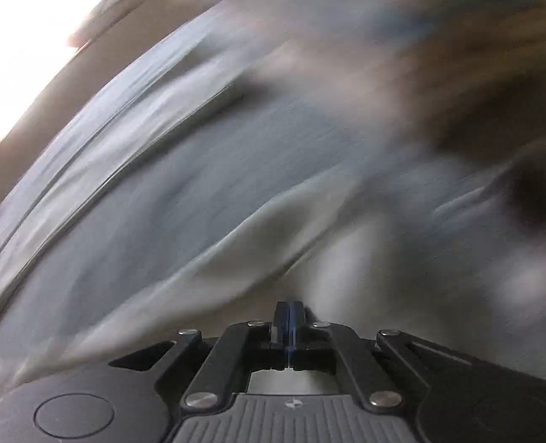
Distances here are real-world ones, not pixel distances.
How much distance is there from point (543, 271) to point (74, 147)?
0.637m

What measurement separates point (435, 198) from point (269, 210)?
9.4 centimetres

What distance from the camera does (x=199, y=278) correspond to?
0.593 ft

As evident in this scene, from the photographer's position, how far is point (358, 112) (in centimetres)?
18.9

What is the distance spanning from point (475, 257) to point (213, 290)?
0.134 m

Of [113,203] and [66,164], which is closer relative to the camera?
[113,203]

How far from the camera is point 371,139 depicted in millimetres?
180

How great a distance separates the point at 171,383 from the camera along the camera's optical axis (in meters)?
0.066

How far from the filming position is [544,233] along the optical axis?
0.311ft

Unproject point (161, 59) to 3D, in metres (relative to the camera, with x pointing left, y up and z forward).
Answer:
(0.214, 0.306, 0.513)

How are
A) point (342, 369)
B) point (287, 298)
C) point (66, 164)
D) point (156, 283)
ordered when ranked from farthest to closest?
1. point (66, 164)
2. point (156, 283)
3. point (287, 298)
4. point (342, 369)

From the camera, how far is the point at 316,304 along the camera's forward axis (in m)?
0.138

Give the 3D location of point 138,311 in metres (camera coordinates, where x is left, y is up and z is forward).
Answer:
(0.090, -0.058, 0.189)

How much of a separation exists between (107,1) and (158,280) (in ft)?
5.363

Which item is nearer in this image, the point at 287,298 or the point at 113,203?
the point at 287,298

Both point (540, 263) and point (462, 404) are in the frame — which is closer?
point (462, 404)

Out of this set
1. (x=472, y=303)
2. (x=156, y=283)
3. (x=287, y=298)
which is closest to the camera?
(x=472, y=303)

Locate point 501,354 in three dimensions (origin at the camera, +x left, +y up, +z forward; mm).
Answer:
(-85, -50, 88)

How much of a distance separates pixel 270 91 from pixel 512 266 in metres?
0.225

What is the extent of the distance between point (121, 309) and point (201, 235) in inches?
3.16

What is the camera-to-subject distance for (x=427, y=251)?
0.127 metres

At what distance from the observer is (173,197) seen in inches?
9.26

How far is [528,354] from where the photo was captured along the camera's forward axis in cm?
8.1
